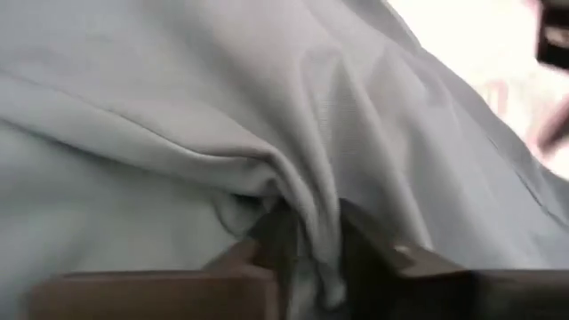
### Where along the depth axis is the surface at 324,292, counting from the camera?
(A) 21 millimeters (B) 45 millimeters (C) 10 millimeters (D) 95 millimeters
D

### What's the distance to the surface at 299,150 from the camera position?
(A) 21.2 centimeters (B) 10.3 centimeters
B

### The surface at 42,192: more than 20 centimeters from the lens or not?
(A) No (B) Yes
A

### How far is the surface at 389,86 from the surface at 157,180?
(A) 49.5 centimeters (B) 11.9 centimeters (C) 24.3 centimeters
B

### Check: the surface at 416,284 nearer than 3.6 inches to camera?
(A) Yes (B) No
A

